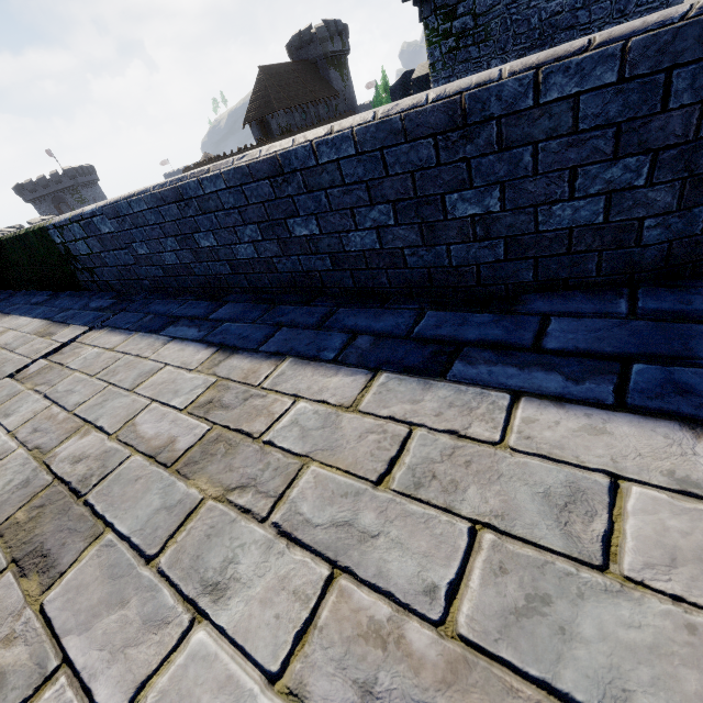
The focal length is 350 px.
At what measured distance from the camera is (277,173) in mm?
2207

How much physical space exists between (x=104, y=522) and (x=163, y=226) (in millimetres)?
2653

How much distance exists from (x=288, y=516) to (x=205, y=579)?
30 cm

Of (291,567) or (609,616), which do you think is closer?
(609,616)

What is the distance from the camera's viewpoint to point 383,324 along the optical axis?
6.77 feet

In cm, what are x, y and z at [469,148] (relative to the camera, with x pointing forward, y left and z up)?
(160, -54, 92)

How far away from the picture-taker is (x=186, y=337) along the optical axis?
2.81m

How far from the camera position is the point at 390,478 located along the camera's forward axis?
125 cm

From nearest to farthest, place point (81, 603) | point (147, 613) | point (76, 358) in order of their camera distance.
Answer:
point (147, 613)
point (81, 603)
point (76, 358)

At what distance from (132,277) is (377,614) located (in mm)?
4523

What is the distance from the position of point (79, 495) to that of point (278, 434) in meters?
1.00

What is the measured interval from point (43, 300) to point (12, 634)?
6.44 meters

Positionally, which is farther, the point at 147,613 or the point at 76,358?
the point at 76,358

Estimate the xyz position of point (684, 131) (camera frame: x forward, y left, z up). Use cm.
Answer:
(133, -127, 84)

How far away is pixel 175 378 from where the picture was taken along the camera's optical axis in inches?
89.0

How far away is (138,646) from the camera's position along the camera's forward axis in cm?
101

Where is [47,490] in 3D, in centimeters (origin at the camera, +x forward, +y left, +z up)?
(173, 150, -68)

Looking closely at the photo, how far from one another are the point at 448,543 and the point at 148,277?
4176 mm

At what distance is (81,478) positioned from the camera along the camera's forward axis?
1.70m

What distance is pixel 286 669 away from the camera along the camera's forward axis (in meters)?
0.89

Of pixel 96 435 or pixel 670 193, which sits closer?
pixel 670 193

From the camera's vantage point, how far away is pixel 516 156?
156cm

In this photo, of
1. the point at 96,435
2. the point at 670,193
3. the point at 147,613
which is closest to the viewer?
the point at 147,613
